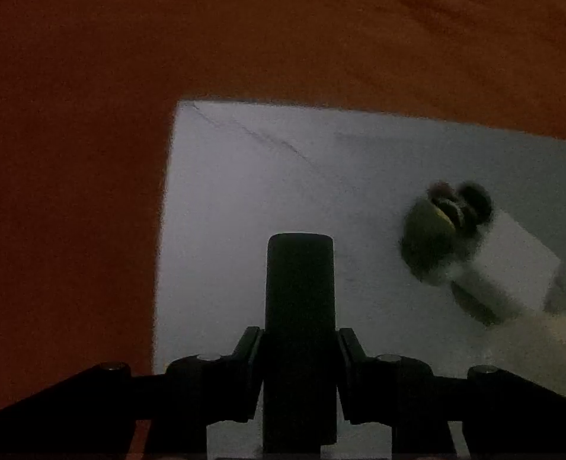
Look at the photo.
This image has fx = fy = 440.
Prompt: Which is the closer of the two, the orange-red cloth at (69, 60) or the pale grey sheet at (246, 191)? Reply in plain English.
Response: Should be the pale grey sheet.

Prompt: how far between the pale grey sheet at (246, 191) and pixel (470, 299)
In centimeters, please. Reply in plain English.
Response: Looks like 16.2 centimeters.

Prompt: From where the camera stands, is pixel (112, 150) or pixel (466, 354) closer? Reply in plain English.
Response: Going with pixel (466, 354).

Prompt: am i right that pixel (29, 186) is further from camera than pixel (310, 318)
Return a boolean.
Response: True

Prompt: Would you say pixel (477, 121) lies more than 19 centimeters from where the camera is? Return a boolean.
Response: True

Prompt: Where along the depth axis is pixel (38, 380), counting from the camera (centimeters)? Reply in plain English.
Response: Maybe 23.1 centimeters.

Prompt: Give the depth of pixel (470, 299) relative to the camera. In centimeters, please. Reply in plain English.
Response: Depth: 26.7 centimeters.

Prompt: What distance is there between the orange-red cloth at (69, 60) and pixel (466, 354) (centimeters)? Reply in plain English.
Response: Looks like 38.8 centimeters.

